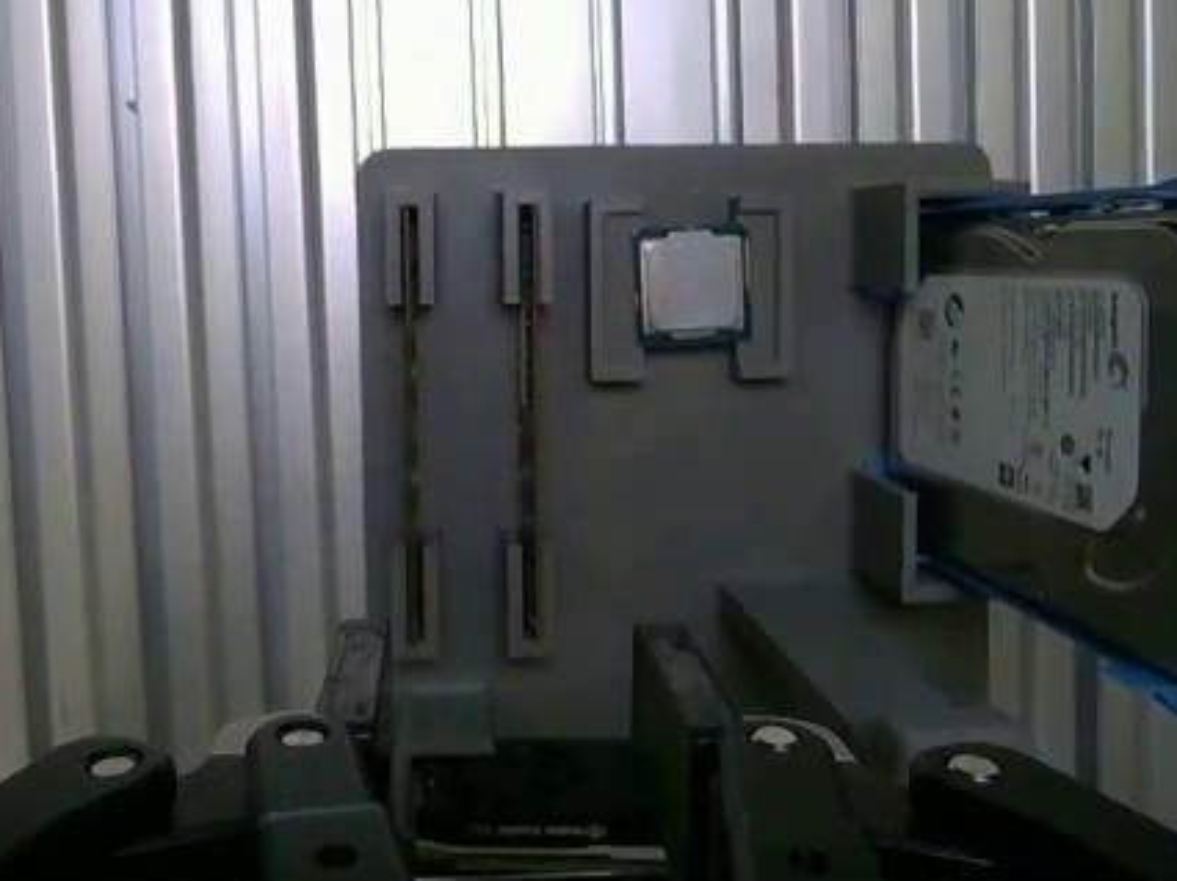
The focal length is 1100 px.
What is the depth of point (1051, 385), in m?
0.27
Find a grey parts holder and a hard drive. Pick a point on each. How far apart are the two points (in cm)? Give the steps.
Grey parts holder: at (595, 476), depth ~ 35.5 cm
Hard drive: at (1106, 448), depth ~ 24.8 cm
Gap in the image plane ~ 10.4 cm
Depth gap = 35.5 - 24.8 = 10.7 cm
Straight-line distance = sqrt(gap in the image plane**2 + depth gap**2) = sqrt(10.4**2 + 10.7**2) = 14.9 cm
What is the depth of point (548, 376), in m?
0.35
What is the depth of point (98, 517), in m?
0.36
